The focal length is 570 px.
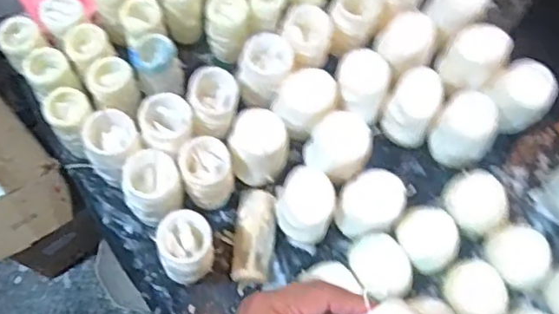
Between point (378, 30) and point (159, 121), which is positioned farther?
point (378, 30)

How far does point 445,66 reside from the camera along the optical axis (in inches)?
29.51

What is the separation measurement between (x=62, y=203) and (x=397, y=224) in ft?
2.047

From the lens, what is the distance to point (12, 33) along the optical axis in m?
0.702

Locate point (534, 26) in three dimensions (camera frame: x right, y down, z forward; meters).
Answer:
(0.641, -0.329, 1.428)

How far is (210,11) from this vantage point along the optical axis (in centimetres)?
73.7

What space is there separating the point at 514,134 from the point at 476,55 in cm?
12.4

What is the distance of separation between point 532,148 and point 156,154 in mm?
501

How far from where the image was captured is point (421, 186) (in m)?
0.771

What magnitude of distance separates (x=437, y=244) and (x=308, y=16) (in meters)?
0.327

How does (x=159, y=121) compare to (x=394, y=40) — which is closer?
(x=159, y=121)

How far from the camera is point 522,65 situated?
0.709m

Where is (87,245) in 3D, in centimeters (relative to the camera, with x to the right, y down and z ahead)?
(-45.7, 20.9, 134.8)

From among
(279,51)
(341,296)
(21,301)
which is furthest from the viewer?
(21,301)

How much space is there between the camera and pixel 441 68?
75.4 centimetres

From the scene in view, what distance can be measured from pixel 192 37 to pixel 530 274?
53.4cm

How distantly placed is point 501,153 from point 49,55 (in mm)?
597

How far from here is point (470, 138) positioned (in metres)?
0.713

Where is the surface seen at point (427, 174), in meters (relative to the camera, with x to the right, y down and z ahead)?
(0.199, 0.024, 0.764)

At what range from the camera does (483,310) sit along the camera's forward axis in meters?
0.654

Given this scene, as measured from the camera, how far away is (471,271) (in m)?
0.666

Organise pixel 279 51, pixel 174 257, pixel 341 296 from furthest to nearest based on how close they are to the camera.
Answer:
pixel 279 51 → pixel 174 257 → pixel 341 296

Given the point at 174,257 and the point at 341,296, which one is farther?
the point at 174,257
